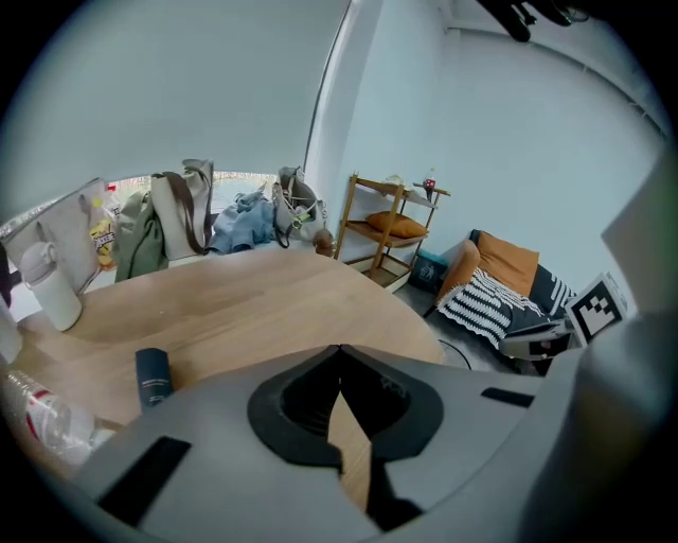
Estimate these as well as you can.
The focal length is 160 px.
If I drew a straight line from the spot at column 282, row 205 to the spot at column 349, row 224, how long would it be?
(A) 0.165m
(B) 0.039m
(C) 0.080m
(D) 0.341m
D

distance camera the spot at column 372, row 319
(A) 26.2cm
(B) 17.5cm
A

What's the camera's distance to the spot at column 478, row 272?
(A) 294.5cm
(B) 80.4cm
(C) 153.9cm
B

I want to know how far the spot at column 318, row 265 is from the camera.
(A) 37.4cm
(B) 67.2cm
A

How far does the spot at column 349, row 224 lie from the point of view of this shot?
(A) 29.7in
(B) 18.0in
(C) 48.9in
A

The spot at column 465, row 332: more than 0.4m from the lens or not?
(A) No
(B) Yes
B

